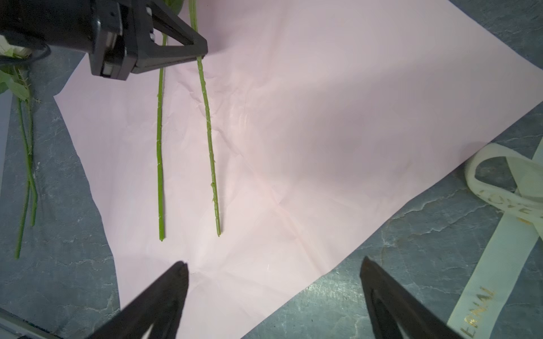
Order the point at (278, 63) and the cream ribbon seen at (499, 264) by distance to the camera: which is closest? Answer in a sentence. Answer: It looks like the cream ribbon seen at (499, 264) is nearer.
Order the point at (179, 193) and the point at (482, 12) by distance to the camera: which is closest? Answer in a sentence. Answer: It looks like the point at (482, 12) is nearer.
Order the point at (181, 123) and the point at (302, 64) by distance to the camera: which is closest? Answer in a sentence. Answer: It looks like the point at (302, 64) is nearer.
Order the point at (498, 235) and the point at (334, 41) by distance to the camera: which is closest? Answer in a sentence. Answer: It looks like the point at (498, 235) is nearer.
